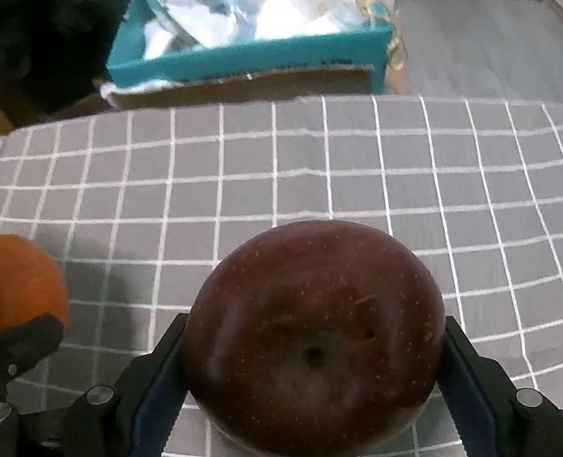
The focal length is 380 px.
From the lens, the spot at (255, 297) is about eighty-five millimetres away.
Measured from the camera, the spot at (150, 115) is two hundred eighty-seven millimetres away.
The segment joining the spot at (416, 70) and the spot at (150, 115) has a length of eight hundred forty millimetres.
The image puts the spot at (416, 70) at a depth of nine hundred one millimetres.
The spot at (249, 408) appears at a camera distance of eighty-three millimetres.
